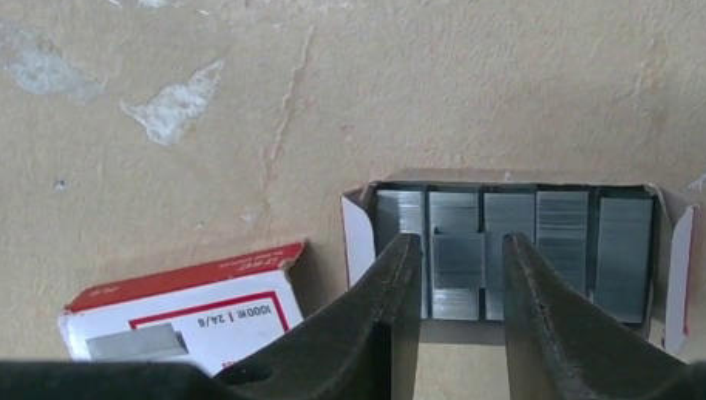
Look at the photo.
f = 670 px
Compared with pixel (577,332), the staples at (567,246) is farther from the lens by 7.2 centimetres.
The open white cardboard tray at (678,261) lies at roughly 15.2 centimetres from the camera.
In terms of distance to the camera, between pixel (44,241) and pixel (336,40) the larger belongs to pixel (44,241).
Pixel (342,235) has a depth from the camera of 18.2 centimetres.
